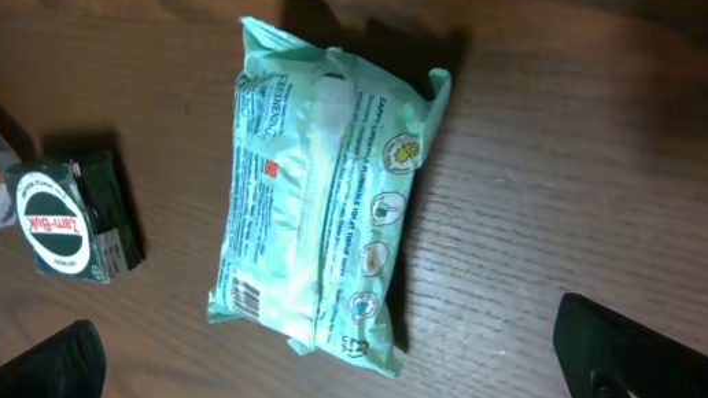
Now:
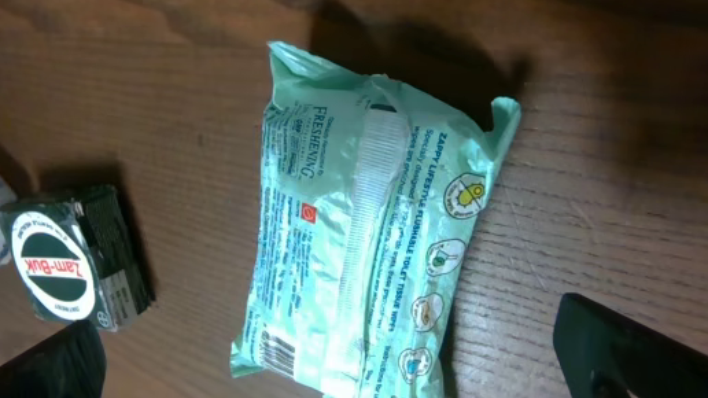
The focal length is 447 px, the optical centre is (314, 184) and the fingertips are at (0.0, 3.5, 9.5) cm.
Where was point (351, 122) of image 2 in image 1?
[307, 88]
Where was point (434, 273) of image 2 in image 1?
[377, 223]
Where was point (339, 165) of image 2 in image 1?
[296, 125]
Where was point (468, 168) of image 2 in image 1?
[405, 129]
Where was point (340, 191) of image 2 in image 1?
[298, 148]
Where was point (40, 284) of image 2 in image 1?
[41, 240]
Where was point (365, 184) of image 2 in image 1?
[318, 142]
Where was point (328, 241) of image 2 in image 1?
[288, 193]
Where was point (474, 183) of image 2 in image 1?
[409, 142]
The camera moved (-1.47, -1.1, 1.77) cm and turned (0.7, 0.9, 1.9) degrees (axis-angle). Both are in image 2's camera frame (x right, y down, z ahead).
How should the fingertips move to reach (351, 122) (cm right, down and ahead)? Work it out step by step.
Same point in image 1: (307, 88)
Lens distortion: small
Without the rotation = (307, 88) rotated by (-0.7, -0.9, -1.9) degrees = (297, 94)
Parallax in x = 297 − 351 = -54 px
Pixels from centre = 297 − 314 = -17 px
Depth = (focal length × move right − pixels from centre × move ahead) ÷ parallax = (447 × (-1.47) − (-17) × 1.77) ÷ (-54) = (-657.09 − (-30.09)) ÷ (-54) = -627 ÷ (-54) = 11.6 cm
Right of the camera = (x − centre x) × depth ÷ focal length = (351 − 314) × 11.6 ÷ 447 = 1.0 cm
Down from the camera = (y − centre y) × depth ÷ focal length = (122 − 184) × 11.6 ÷ 447 = -1.6 cm
From the fingertips = (right, down, depth) − fingertips = (1.0, -1.6, 11.6) − (0.0, 3.5, 9.5) = (1.0, -5.1, 2.1) cm
Between the fingers? no
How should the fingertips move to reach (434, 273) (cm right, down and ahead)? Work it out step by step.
Same point in image 1: (377, 223)
Lens distortion: small
Without the rotation = (377, 223) rotated by (-0.7, -0.9, -1.9) degrees = (371, 226)
Parallax in x = 371 − 434 = -63 px
Pixels from centre = 371 − 314 = 57 px
Depth = (focal length × move right − pixels from centre × move ahead) ÷ parallax = (447 × (-1.47) − 57 × 1.77) ÷ (-63) = (-657.09 − 100.89) ÷ (-63) = -757.98 ÷ (-63) = 12.0 cm
Right of the camera = (x − centre x) × depth ÷ focal length = (434 − 314) × 12.0 ÷ 447 = 3.2 cm
Down from the camera = (y − centre y) × depth ÷ focal length = (273 − 184) × 12.0 ÷ 447 = 2.4 cm
From the fingertips = (right, down, depth) − fingertips = (3.2, 2.4, 12.0) − (0.0, 3.5, 9.5) = (3.2, -1.1, 2.5) cm
Between the fingers? no
